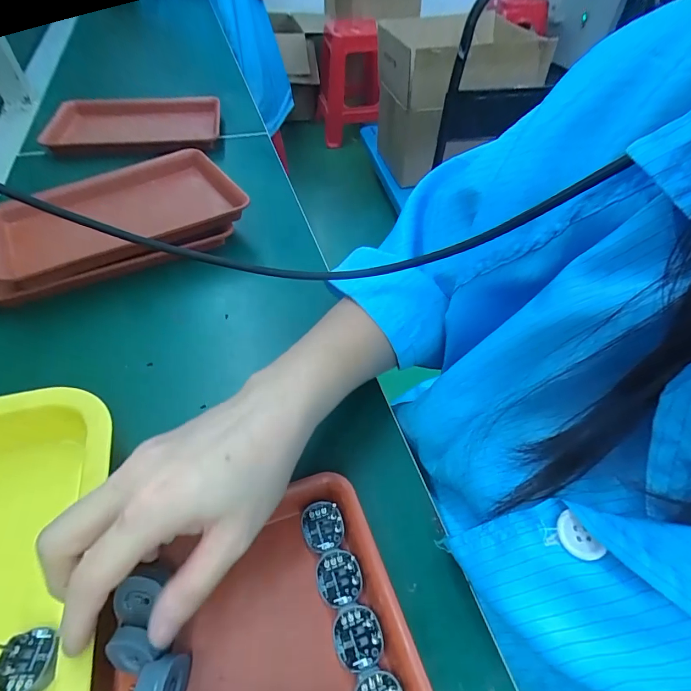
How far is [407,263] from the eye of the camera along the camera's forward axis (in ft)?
0.81

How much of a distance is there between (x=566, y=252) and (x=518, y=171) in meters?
0.06

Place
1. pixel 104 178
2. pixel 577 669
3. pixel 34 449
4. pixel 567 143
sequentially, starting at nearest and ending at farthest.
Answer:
pixel 577 669 < pixel 567 143 < pixel 34 449 < pixel 104 178

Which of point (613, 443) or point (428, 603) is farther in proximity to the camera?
point (428, 603)

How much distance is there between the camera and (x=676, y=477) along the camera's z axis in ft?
0.50

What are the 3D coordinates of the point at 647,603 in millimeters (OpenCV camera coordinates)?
(109, 94, 147)

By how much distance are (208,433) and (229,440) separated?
0.01 meters

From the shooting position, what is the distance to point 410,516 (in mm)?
267

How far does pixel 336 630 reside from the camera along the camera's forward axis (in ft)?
0.71

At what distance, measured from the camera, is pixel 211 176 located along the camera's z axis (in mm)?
491

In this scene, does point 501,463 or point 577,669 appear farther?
point 501,463

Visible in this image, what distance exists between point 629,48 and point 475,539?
25.2cm

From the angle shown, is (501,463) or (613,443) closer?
(613,443)

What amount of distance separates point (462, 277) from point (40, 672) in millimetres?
311

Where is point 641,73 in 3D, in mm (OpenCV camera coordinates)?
(135, -124, 185)

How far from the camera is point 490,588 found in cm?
19.3

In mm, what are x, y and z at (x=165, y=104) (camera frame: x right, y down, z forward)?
(-302, -404, 680)

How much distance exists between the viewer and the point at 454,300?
271mm

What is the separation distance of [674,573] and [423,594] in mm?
137

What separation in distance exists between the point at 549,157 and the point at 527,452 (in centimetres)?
15.4

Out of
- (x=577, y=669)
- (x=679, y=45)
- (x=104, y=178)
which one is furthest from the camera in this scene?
(x=104, y=178)

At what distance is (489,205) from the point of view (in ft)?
0.80

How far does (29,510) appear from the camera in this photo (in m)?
0.24
